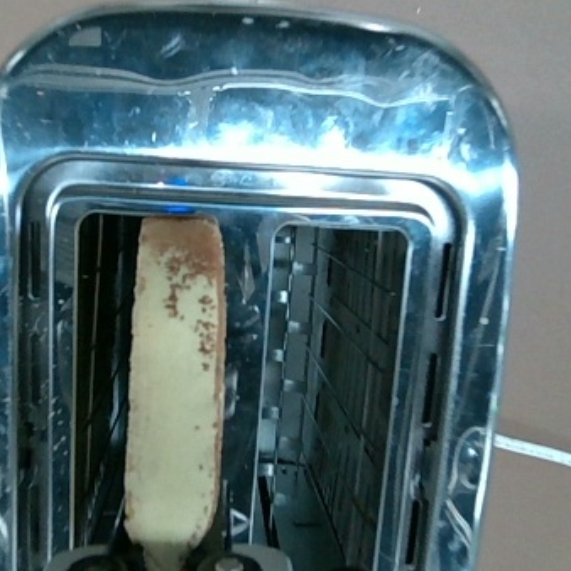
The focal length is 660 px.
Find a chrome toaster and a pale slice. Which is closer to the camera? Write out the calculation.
Chrome toaster: pixel (232, 58), depth ≈ 16.3 cm
Pale slice: pixel (178, 379), depth ≈ 13.6 cm
Compare the depths: 13.6 < 16.3
Closer: pale slice
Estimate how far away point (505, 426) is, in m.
0.369
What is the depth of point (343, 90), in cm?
16.5
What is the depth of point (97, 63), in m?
0.163
